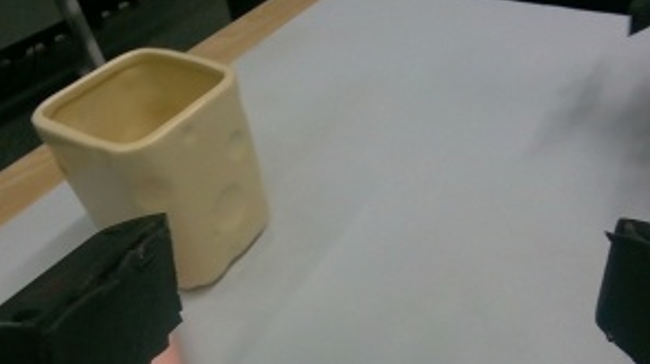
Would a 150 mm slot accommodate the cup at pixel (157, 165) widthwise? Return a boolean. Answer: True
